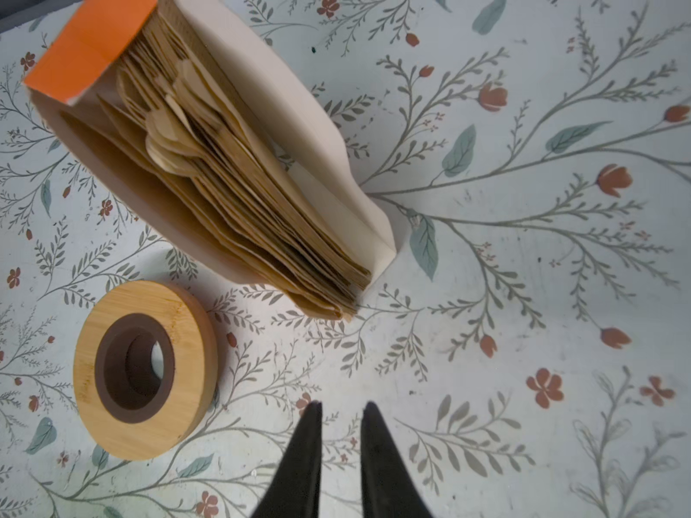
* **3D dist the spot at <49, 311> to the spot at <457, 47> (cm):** 35.2
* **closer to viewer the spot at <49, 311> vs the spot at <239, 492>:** spot at <239, 492>
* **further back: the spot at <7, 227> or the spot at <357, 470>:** spot at <7, 227>
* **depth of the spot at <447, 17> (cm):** 17.9
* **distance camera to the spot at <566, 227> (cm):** 15.4
